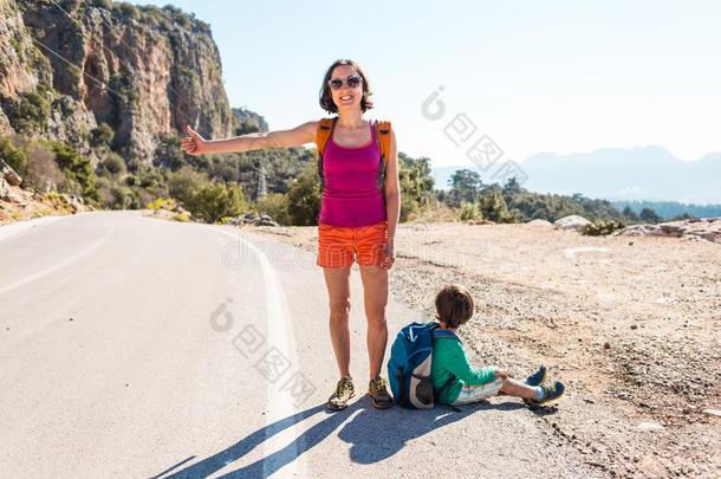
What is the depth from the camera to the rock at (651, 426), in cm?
356.1
